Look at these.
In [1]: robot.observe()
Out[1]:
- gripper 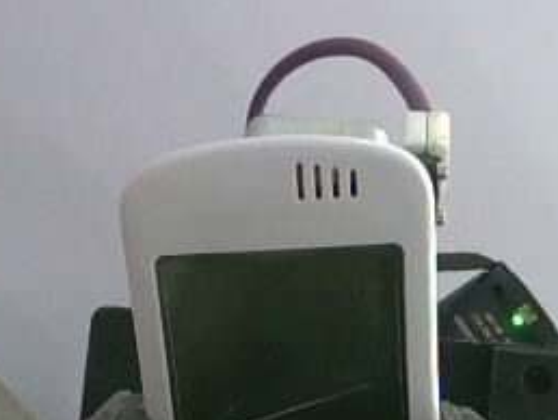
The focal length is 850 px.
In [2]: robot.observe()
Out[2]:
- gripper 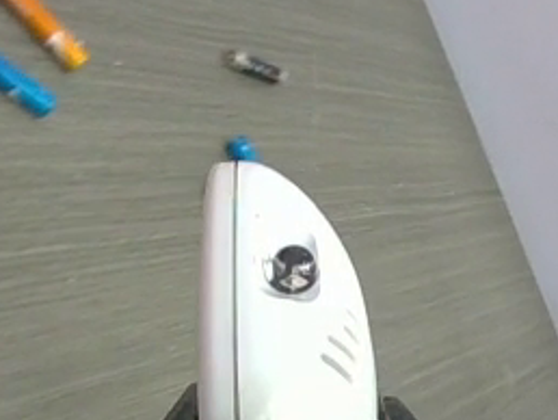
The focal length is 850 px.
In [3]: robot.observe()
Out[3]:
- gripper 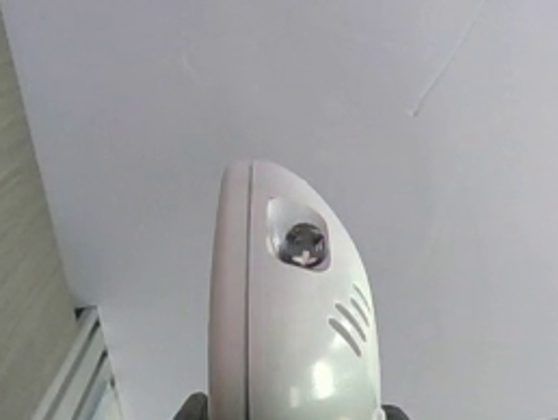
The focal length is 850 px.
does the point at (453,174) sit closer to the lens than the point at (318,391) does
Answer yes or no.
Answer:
no
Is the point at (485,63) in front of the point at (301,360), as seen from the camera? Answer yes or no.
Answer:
no
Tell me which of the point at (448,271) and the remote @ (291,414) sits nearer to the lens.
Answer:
the remote @ (291,414)
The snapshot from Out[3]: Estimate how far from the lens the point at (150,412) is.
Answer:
799 mm
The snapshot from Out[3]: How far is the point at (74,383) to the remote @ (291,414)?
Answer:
617 mm
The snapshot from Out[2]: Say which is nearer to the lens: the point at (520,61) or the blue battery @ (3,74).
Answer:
the blue battery @ (3,74)
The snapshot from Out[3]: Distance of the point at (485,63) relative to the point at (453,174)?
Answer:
94 mm
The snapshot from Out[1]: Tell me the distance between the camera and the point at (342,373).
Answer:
120 mm
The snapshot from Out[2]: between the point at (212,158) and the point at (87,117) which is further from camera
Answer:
the point at (212,158)
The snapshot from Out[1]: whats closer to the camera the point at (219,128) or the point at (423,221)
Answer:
the point at (423,221)
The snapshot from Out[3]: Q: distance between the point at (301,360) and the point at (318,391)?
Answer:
4 mm
